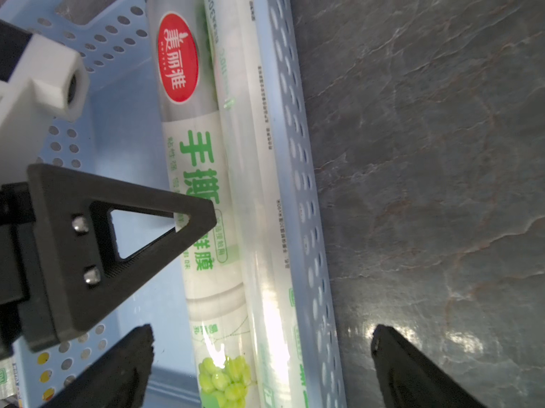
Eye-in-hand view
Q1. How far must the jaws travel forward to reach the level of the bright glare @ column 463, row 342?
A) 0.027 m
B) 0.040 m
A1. A)

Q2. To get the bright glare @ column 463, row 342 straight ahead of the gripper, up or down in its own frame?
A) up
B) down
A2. B)

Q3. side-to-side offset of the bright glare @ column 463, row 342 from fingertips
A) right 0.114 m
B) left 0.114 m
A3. A)

